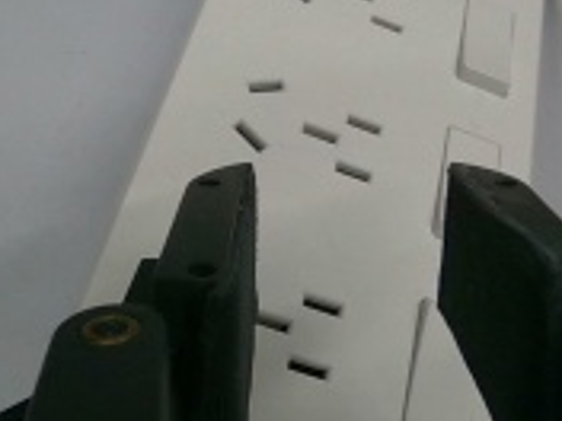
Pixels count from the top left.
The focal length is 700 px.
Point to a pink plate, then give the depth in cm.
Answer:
not in this picture
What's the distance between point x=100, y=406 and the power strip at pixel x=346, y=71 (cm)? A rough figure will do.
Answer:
12 cm
